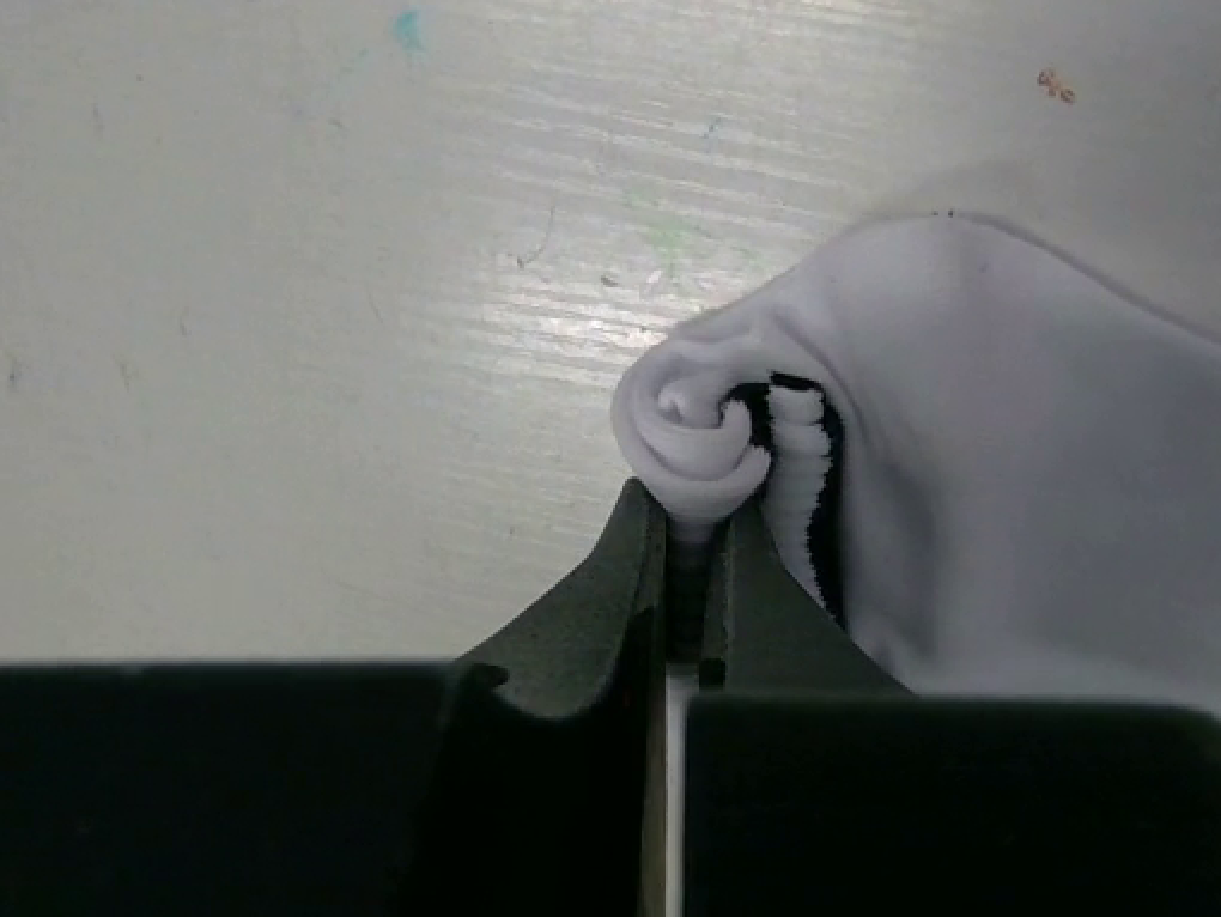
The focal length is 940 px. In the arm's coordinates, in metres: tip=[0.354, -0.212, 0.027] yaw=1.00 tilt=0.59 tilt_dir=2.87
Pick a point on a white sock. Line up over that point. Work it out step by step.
White sock: pixel (1131, 508)
Spot straight below the gripper: (731, 461)
Gap right in the image ≈ 0.067 m
Gap up in the image ≈ -0.001 m
Image right, in the arm's axes = (cos(yaw), sin(yaw)) = (cos(1.00), sin(1.00)) = (0.540, 0.841)
Image up, in the arm's axes = (-sin(yaw), cos(yaw)) = (-0.841, 0.540)
Move = gap right × image right + gap up × image up = 0.067 × (0.540, 0.841) + (-0.001) × (-0.841, 0.540) = (0.037, 0.056) m
Target = tip + move = (0.354, -0.212) + (0.037, 0.056) = (0.391, -0.156) m
Length of the move = √(0.037² + 0.056²) = 0.067 m
Lined up before moving (within 0.02 m)? 0.067 ≥ 0.02, so no
